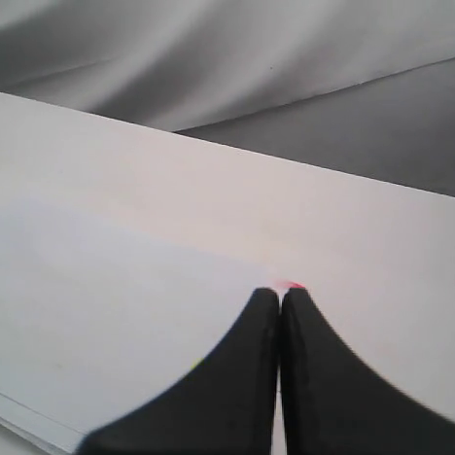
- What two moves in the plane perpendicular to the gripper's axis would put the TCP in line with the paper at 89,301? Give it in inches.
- left: 6.5 in; down: 6.1 in
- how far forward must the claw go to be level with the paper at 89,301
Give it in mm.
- 285 mm
